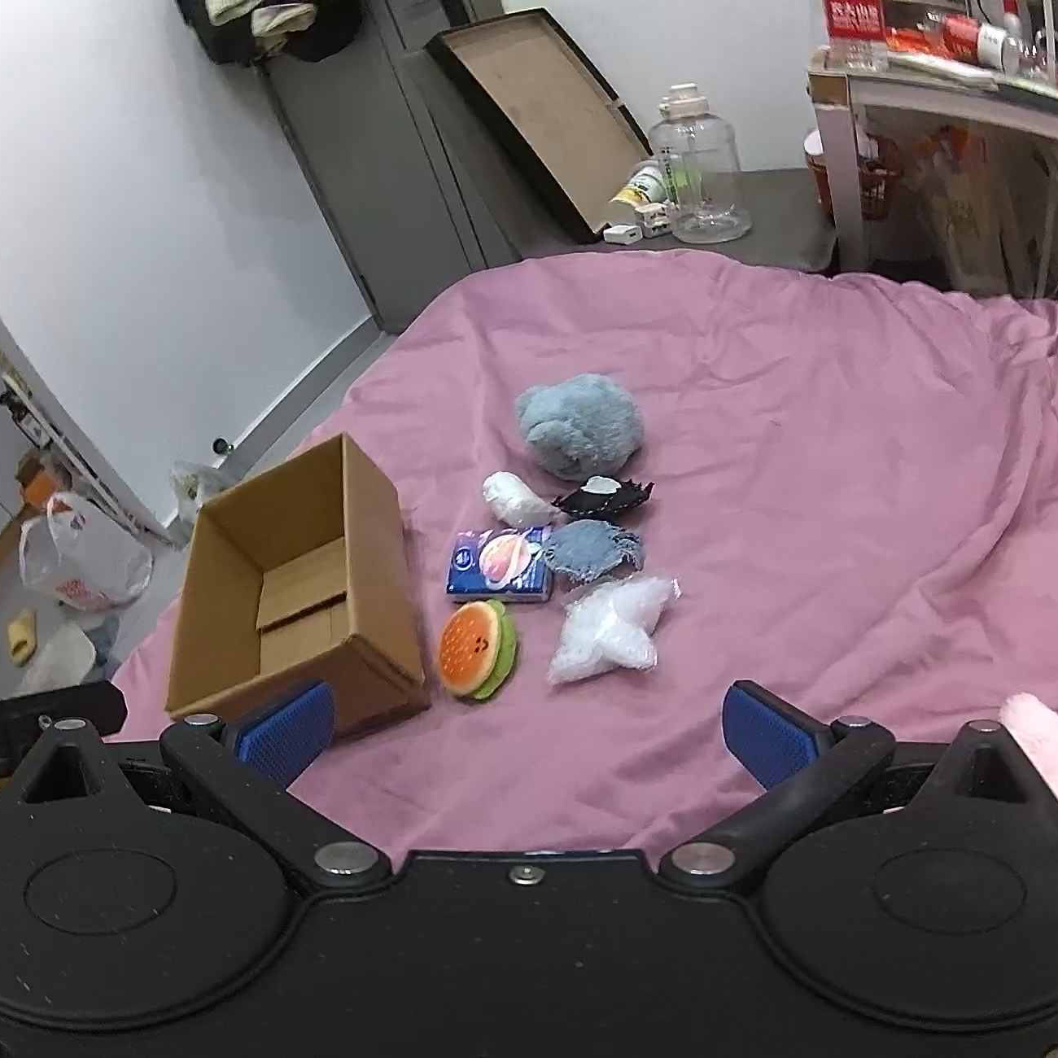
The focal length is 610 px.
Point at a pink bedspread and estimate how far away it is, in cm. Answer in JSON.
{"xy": [904, 512], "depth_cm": 33.8}
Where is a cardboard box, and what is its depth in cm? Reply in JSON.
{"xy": [298, 578], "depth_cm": 48.4}
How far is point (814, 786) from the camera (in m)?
0.069
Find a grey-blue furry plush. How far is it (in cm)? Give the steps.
Pixel: (583, 427)
Endpoints: (526, 443), (641, 413)
Apparent span = √((641 − 526)² + (443 − 413)²) = 119 px
Actual span ≈ 8.6 cm
Depth = focal length × actual span ÷ apparent span = 610 × 8.6 ÷ 119 = 44.1 cm
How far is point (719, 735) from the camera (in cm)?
28.7
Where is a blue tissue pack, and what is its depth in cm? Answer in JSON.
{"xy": [497, 563], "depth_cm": 40.4}
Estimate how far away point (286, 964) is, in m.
0.039
